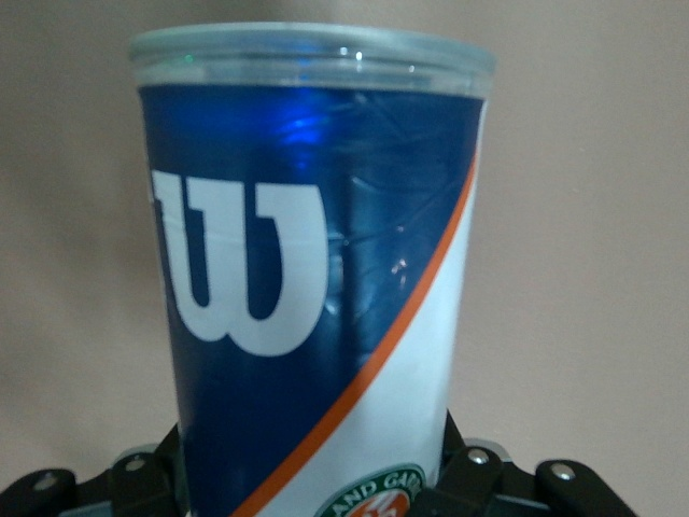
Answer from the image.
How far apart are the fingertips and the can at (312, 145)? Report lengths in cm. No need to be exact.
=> The gap is 12 centimetres.
